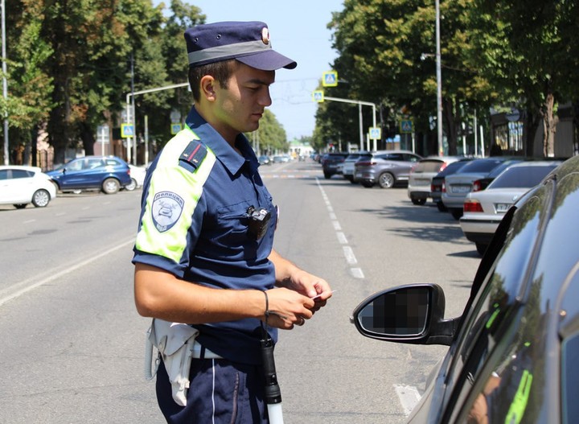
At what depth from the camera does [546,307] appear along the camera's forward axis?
1461 millimetres

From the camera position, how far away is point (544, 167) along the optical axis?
15.4 m

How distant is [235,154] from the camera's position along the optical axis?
8.64ft

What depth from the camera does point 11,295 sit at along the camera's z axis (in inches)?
415

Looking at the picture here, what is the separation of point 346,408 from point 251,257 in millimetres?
3318

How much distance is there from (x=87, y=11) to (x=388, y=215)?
84.5ft

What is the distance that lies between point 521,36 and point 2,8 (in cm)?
2456

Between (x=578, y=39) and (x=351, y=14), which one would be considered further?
(x=351, y=14)

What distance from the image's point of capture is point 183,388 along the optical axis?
98.5 inches

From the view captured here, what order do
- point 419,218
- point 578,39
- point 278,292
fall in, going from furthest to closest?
point 419,218 → point 578,39 → point 278,292

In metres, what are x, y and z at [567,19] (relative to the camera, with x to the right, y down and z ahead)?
(5.63, -3.90, 18.55)

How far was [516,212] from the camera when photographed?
2.40 m

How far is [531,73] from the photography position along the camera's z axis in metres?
21.0

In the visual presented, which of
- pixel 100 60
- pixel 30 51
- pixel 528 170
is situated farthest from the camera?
pixel 100 60

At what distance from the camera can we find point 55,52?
46094 mm

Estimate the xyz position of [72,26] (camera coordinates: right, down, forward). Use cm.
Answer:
(-1063, -911, 4488)

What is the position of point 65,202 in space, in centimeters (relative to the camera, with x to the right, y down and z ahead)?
(-832, -36, 3400)

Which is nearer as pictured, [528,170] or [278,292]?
[278,292]

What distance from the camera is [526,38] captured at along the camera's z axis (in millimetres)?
20016

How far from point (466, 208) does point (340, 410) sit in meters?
9.65

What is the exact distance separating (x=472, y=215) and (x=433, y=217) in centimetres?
912

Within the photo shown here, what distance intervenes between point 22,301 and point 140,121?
66966mm

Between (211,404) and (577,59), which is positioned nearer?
(211,404)
